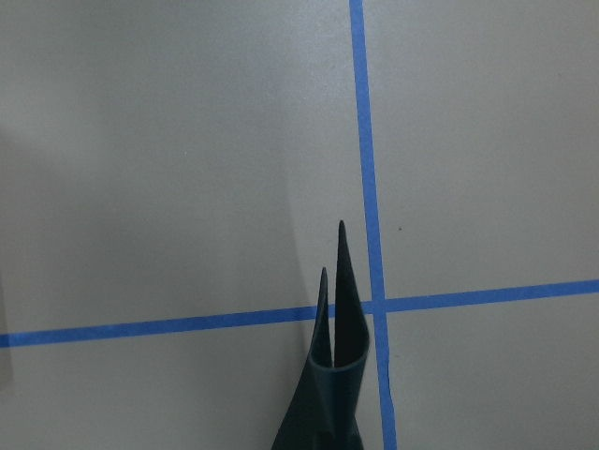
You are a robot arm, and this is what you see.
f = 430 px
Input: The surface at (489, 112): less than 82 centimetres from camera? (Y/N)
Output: Y
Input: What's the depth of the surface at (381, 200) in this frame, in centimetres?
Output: 32.8 centimetres
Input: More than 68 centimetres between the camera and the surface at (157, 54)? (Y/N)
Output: N
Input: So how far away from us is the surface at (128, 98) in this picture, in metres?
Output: 0.321 metres
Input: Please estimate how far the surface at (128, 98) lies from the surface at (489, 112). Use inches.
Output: 10.8 inches
